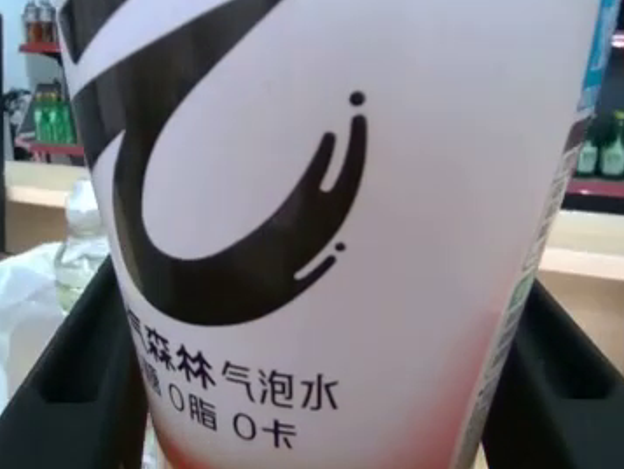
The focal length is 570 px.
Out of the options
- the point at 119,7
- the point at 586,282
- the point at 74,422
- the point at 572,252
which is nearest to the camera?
the point at 119,7

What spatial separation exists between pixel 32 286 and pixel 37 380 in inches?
18.66

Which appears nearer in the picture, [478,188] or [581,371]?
[478,188]

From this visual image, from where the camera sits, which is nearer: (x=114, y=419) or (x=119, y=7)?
(x=119, y=7)

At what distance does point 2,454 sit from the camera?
6.8 centimetres

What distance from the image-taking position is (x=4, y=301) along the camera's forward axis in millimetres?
479

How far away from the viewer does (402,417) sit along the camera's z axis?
0.234 ft

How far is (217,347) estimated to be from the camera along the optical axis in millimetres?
67

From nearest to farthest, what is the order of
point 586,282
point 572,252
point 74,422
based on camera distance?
point 74,422
point 572,252
point 586,282

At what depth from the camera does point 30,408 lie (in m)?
0.07

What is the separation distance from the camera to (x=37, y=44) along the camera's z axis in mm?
2126

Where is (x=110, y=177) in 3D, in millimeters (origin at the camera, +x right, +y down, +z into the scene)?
(-23, -6, 63)

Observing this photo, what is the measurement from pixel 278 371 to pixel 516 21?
0.143 feet

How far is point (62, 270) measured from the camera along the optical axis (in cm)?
42.3

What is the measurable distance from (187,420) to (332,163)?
4.2 centimetres

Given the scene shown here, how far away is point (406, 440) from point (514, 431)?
0.02 m

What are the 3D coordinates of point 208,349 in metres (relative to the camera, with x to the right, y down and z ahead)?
(-0.013, 0.014, 0.067)

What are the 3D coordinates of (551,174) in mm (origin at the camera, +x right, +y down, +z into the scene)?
(25, -6, 64)

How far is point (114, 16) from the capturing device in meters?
0.05

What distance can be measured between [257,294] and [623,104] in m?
2.06

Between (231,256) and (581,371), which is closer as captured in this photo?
(231,256)

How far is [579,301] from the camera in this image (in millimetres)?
561
